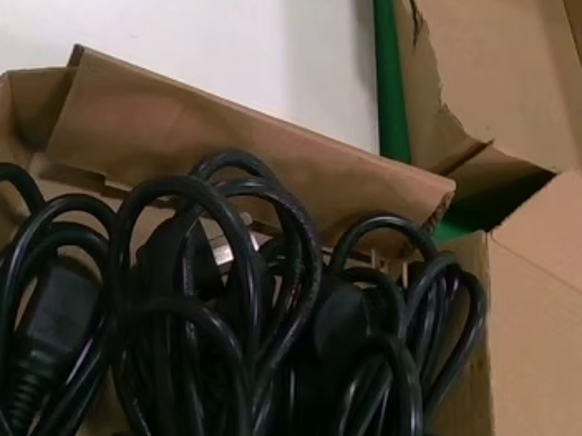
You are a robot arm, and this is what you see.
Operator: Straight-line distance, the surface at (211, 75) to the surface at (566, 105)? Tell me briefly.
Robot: I get 0.268 metres.
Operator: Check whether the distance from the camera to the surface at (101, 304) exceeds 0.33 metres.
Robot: No
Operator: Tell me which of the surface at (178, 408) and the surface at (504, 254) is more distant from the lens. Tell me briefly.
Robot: The surface at (504, 254) sits farther back.
